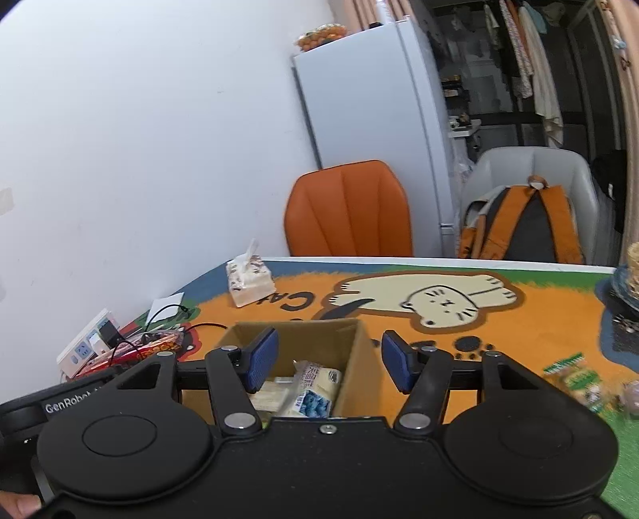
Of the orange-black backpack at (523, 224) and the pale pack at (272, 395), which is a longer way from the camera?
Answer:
It's the orange-black backpack.
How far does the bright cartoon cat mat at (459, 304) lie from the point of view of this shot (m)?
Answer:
It's 0.413 meters away.
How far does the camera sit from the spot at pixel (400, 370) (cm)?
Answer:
Its depth is about 9.6 centimeters.
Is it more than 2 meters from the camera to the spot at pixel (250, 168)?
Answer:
No.
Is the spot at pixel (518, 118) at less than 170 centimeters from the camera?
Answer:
No.
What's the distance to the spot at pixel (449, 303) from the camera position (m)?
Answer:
Looks like 0.422 meters.
